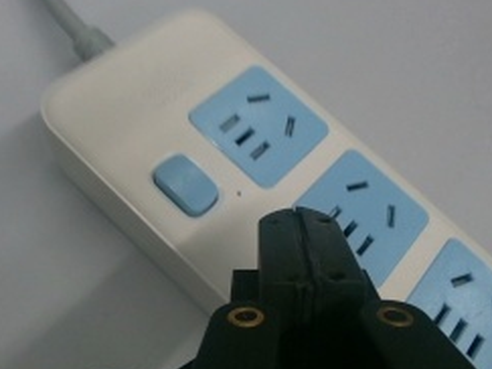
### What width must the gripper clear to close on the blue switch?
About 1.2 cm, judging by the image.

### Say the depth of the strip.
Maybe 13.0 cm.

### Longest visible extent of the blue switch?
It measures roughly 1.8 cm.

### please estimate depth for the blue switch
Somewhere near 12.3 cm.

